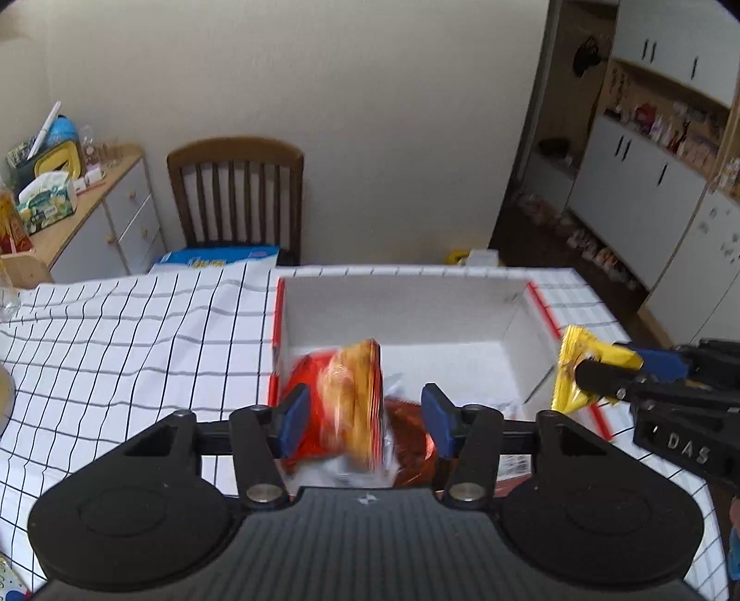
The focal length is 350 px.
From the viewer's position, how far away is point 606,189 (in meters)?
1.861

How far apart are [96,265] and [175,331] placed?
0.468 m

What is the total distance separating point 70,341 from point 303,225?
0.919 metres

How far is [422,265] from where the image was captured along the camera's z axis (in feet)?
4.685

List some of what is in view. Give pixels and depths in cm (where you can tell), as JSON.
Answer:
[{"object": "checked tablecloth", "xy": [115, 333], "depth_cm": 38.8}, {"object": "red-orange snack bag", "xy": [344, 393]}, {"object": "white cardboard box", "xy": [407, 304], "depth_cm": 38.1}]

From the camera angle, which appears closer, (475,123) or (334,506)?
(334,506)

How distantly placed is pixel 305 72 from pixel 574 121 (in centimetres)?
249.5

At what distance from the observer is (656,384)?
113mm

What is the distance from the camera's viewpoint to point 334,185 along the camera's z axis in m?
1.109

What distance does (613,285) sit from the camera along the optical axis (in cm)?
190.1

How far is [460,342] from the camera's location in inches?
17.12

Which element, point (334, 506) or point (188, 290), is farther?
point (188, 290)

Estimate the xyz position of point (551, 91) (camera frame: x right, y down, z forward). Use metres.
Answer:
(1.559, -1.815, 2.166)

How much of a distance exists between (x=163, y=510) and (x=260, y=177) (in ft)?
3.517

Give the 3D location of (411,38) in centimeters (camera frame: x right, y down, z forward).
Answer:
(13.5, -79.3, 78.3)

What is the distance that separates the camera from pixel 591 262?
2.067m

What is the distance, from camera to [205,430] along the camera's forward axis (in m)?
0.090

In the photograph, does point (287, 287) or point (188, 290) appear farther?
point (188, 290)
